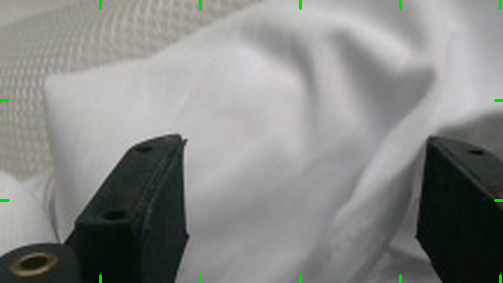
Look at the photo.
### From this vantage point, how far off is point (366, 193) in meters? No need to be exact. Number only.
0.10

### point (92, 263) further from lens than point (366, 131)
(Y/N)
N

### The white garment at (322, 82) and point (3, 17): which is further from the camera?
point (3, 17)

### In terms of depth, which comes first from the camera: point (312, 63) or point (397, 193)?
point (397, 193)

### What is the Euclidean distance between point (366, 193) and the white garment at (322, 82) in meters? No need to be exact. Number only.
0.03

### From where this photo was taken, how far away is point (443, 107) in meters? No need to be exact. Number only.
0.11

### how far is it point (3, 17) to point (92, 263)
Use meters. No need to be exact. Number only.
0.32

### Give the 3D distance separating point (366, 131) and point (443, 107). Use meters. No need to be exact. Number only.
0.02

